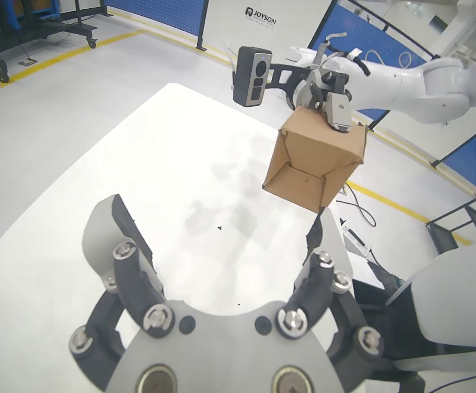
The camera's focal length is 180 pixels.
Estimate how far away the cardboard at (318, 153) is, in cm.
19.3
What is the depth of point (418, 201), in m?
1.97
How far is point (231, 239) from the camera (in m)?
0.33
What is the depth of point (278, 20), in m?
2.06
